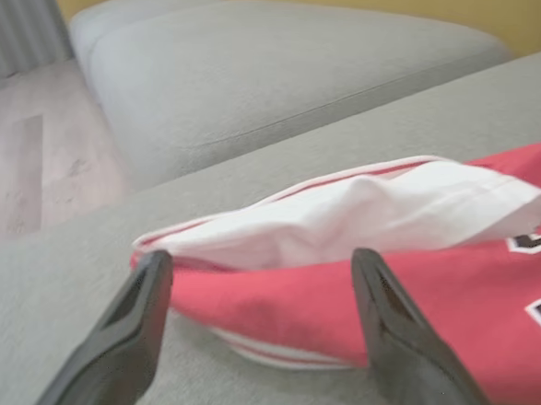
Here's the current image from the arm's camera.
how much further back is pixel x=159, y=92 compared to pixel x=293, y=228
52.0 centimetres
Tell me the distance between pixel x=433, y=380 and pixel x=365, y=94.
54.5 centimetres
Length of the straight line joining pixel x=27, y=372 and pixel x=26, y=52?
356.7 centimetres
